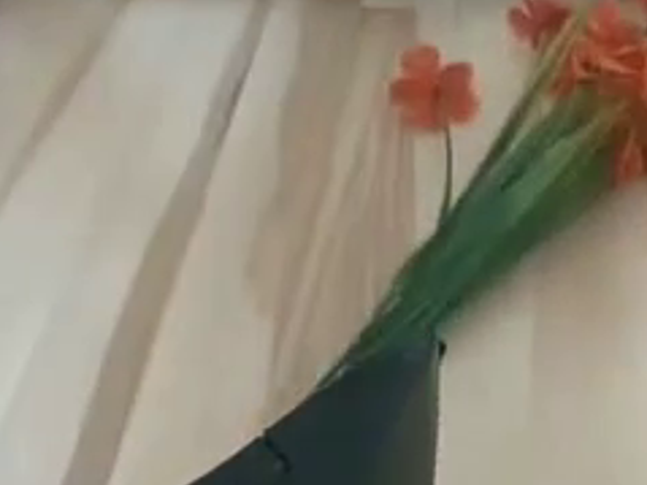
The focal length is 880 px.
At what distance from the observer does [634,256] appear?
314 mm

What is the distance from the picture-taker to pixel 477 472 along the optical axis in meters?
0.279

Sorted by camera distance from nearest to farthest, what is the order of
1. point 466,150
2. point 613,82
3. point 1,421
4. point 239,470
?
point 239,470, point 613,82, point 1,421, point 466,150

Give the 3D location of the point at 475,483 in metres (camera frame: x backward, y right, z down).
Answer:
(-0.277, 0.049, 0.076)

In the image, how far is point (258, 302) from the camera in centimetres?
33.3

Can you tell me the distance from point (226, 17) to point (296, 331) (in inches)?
7.23

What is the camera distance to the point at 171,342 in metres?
0.330

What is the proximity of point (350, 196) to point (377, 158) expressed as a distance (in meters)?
0.022

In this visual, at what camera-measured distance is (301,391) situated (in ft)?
1.010

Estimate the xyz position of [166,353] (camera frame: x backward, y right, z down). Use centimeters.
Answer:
(-32.7, -5.3, 3.9)

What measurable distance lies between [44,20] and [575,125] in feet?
0.893

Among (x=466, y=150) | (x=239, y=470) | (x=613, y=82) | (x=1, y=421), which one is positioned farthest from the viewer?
(x=466, y=150)

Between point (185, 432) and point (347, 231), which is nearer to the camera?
point (185, 432)

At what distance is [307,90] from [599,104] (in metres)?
0.137

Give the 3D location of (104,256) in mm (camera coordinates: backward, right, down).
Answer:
(-358, -81, 5)

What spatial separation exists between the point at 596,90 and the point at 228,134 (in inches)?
6.29

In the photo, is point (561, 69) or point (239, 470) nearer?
point (239, 470)

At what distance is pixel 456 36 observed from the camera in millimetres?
402

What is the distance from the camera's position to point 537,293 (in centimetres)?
31.3

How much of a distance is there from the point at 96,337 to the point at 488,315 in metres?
0.141

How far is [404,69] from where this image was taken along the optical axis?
371 millimetres

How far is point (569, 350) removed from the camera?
0.976 feet
